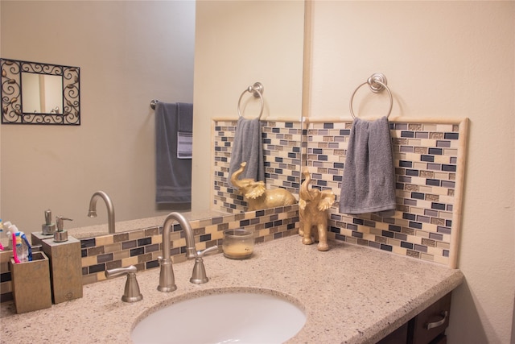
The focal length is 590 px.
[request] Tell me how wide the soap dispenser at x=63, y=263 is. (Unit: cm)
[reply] approximately 7 cm
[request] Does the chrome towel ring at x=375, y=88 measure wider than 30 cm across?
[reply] nope
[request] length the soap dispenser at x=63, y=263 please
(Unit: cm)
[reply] approximately 19 cm
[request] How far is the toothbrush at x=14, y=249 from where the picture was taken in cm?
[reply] approximately 128 cm
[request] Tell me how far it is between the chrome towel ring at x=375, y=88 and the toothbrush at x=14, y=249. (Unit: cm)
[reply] approximately 106 cm
